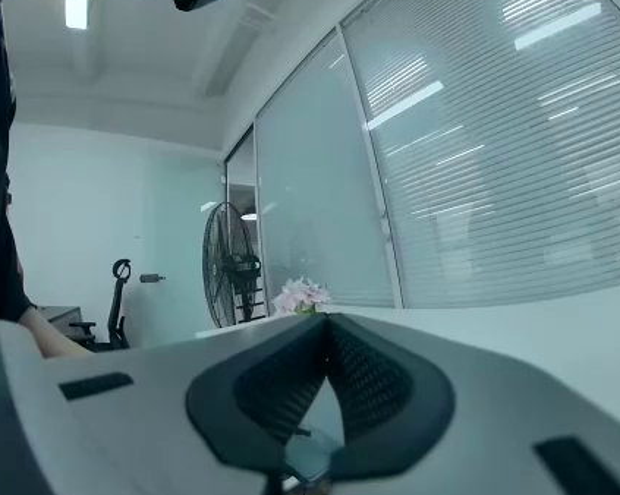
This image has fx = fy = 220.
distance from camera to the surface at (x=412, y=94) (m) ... 0.68
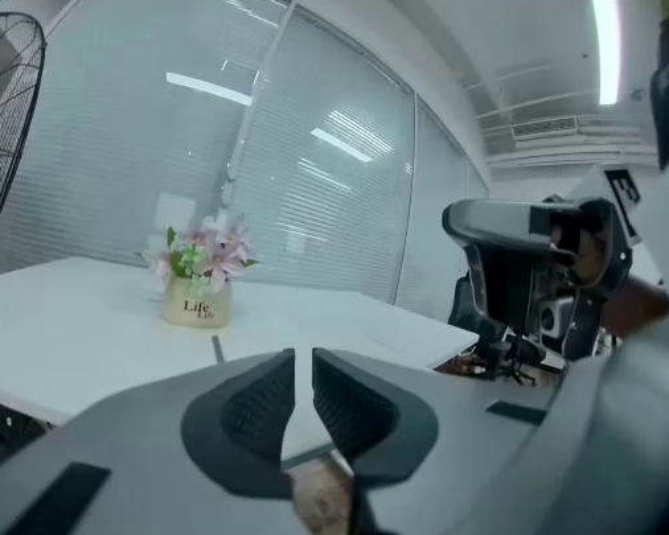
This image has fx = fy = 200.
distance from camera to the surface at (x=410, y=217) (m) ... 1.28
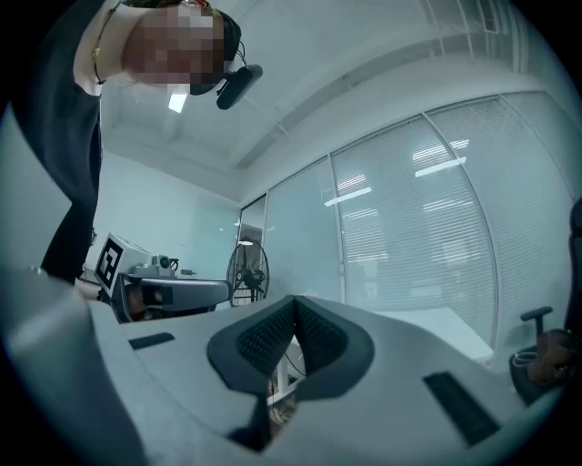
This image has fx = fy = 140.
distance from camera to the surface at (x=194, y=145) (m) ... 2.21
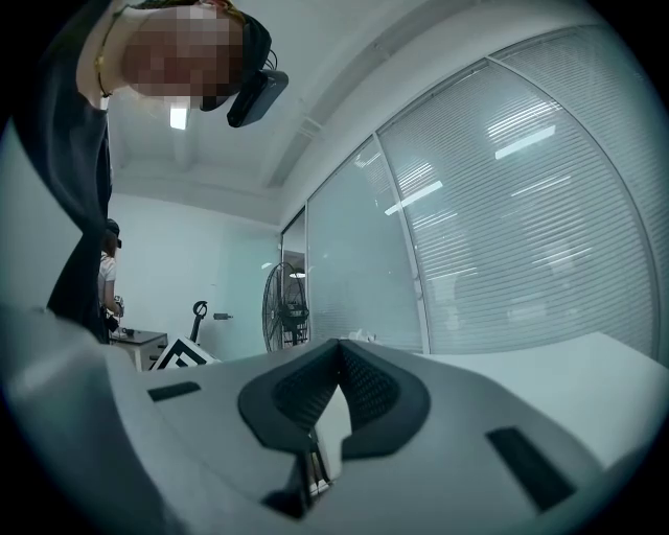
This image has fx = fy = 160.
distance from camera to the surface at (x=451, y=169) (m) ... 0.62
